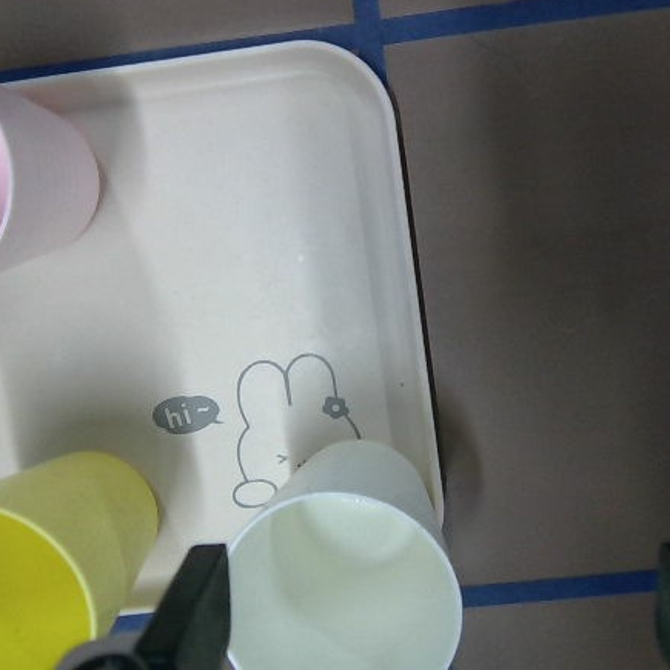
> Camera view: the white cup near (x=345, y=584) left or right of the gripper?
left
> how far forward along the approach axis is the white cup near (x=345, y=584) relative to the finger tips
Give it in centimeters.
12.5 cm
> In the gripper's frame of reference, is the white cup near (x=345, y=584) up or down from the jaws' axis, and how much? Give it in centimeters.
7.3 cm down
